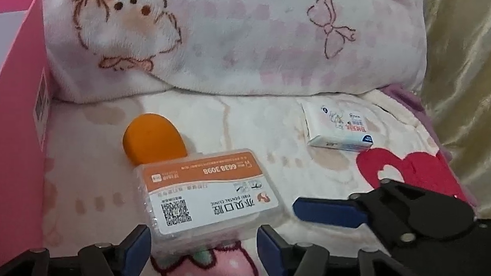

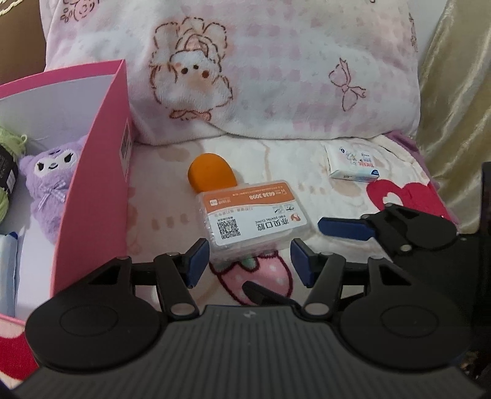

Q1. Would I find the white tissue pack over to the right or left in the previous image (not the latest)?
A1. Right

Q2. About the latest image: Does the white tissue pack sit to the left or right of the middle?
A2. Right

